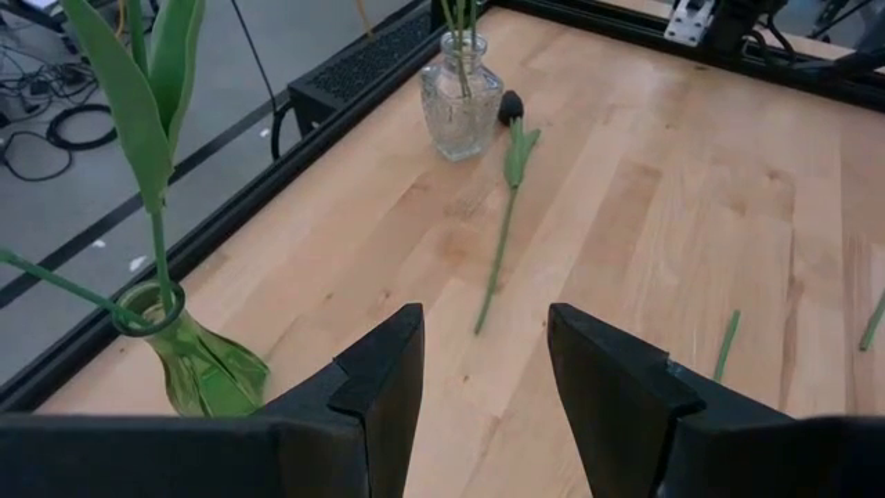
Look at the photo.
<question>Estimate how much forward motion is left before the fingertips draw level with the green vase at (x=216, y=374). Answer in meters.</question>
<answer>0.152 meters.</answer>
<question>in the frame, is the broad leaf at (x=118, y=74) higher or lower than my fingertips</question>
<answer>Higher.</answer>
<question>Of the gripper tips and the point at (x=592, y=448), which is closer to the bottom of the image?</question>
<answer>The point at (x=592, y=448).</answer>
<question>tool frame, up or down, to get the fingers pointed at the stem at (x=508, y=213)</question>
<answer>Down.</answer>
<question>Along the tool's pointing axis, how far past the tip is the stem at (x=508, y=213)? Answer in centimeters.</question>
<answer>35.2 centimeters.</answer>
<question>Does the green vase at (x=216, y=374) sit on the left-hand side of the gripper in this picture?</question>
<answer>Yes.</answer>
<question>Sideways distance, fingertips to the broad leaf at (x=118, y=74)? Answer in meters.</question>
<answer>0.133 meters to the left.</answer>
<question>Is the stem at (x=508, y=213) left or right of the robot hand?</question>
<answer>Right.</answer>
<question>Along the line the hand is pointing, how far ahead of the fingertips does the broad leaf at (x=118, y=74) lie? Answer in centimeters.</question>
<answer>8.2 centimeters.</answer>
